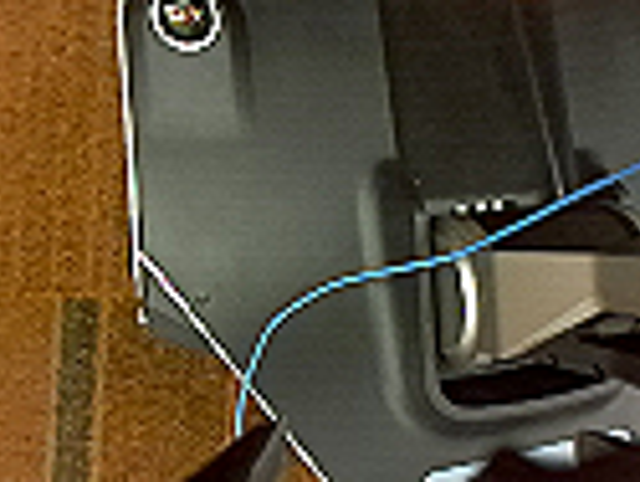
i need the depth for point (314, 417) about 373 millimetres
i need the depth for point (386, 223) about 386 millimetres
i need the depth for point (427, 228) about 362 millimetres
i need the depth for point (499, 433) about 392 millimetres
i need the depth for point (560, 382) about 403 millimetres
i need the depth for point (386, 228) about 385 millimetres
